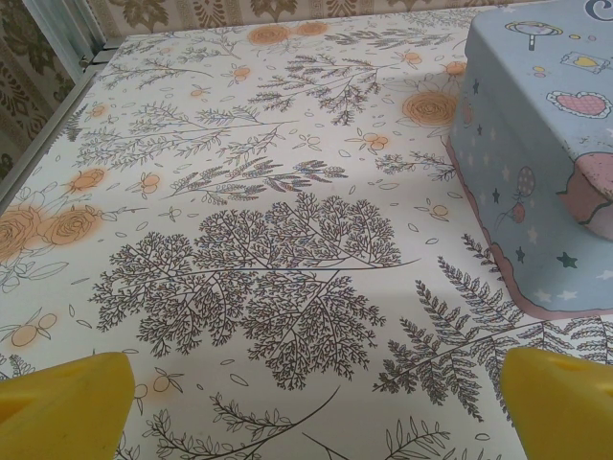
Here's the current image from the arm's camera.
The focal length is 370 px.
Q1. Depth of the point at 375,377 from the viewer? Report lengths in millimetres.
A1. About 151 mm.

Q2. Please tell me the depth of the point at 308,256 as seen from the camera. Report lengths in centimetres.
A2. About 19.0 cm.

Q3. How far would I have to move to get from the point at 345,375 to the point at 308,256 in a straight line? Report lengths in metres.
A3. About 0.062 m.

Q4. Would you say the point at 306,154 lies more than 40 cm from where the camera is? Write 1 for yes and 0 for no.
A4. 0

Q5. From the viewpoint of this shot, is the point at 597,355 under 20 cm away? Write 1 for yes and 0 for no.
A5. 1

